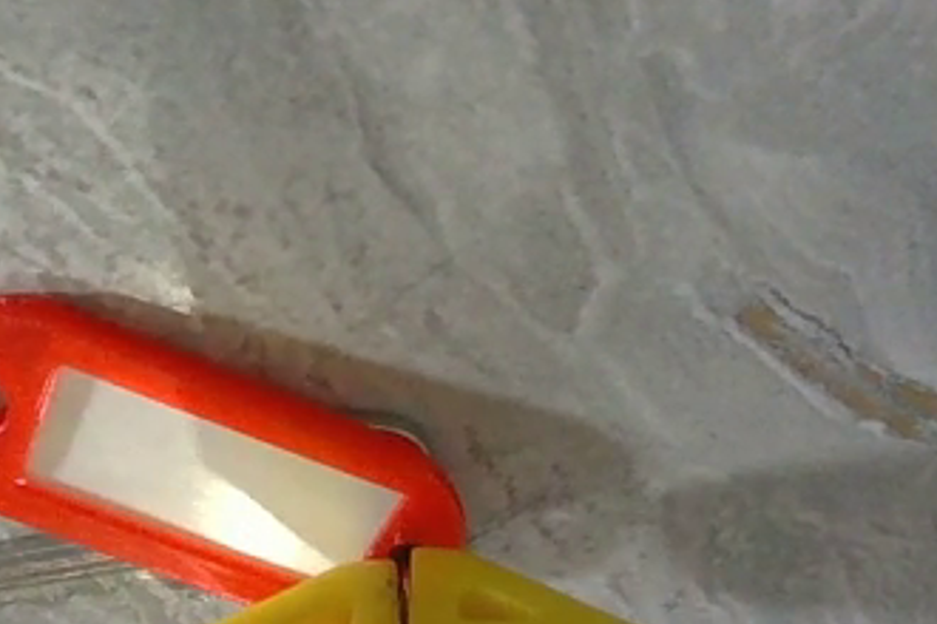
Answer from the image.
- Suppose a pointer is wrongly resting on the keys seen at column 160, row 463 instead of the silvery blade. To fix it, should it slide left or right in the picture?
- left
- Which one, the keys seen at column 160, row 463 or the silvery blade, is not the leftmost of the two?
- the keys
